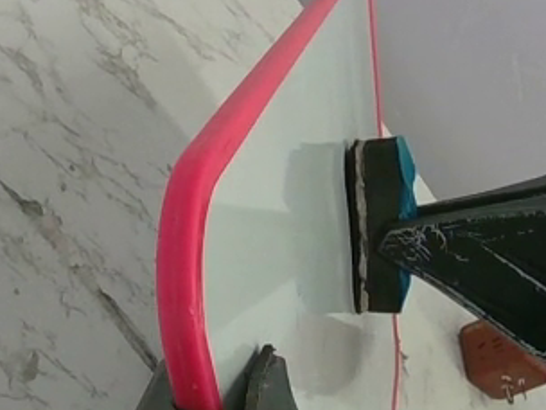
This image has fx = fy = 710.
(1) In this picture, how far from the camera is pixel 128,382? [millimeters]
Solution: 326
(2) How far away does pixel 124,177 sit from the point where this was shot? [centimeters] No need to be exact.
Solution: 40
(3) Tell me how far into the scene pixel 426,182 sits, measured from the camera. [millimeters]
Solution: 861
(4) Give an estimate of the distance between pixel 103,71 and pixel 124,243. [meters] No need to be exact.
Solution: 0.12
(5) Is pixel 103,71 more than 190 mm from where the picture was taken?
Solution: yes
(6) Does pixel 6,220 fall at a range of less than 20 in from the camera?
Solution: yes
